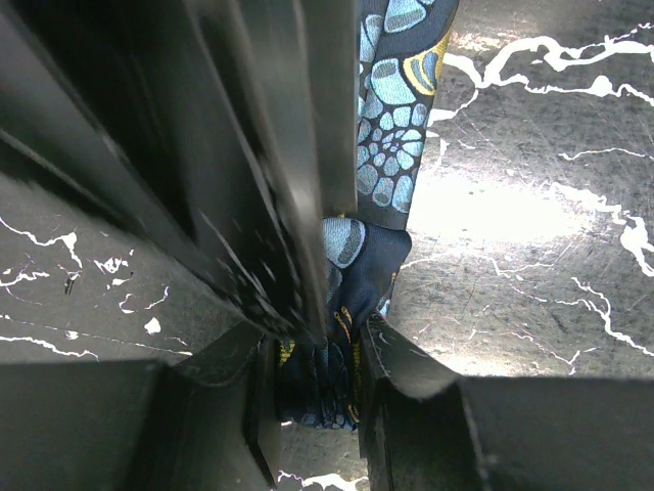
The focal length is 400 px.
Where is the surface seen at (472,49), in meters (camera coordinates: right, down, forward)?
(0.053, -0.073, 0.144)

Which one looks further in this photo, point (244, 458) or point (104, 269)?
point (104, 269)

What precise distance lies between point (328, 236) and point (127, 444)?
0.294 feet

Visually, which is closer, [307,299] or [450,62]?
[307,299]

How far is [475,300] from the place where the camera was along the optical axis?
15.2 centimetres

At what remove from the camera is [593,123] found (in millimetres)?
143

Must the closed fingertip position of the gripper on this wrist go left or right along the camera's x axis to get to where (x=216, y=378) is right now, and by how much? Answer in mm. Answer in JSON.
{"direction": "left", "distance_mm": 18}

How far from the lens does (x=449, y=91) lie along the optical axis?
0.15 meters

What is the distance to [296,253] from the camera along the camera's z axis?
70mm

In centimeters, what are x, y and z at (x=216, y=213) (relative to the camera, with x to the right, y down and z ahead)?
(-1.9, -0.6, 6.6)

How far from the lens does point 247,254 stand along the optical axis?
0.07m

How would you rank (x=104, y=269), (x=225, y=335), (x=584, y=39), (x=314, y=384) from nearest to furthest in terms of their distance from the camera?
(x=225, y=335) < (x=314, y=384) < (x=584, y=39) < (x=104, y=269)

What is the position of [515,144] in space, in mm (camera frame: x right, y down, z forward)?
(69, -39, 146)

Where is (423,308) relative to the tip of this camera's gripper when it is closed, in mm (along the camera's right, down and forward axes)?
(39, 3, 4)

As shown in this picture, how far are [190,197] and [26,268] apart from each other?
0.15 metres

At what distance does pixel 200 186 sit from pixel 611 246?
15.1 cm

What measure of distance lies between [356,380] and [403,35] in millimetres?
104

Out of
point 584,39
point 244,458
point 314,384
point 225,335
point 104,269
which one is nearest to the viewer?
point 244,458

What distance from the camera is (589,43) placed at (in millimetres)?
141

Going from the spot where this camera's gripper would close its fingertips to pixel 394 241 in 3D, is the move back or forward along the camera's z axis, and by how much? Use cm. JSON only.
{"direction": "back", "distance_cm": 2.5}

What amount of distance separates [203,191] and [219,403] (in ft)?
0.11

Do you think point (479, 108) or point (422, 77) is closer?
point (422, 77)

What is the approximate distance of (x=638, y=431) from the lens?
0.03 metres

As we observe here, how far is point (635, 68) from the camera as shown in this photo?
0.14m

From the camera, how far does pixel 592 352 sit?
150 mm

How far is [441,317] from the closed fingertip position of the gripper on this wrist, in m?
0.05

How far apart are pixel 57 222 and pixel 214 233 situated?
5.12 inches
